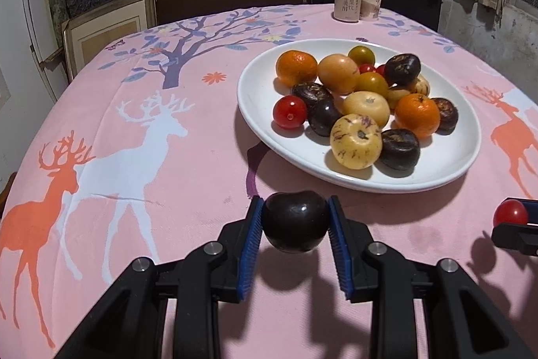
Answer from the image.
in this photo, which way does the red tomato seen at [290, 110] have to slide to end up at the glossy round orange-yellow fruit seen at [416, 112]: right or left?

right

Given a 5 centimetres finger opening, is the red tomato seen at [290, 110] narrow enough?

yes

Which way must the red tomato seen at [290, 110] move to reach the white oval plate seen at [447, 156], left or right?

right

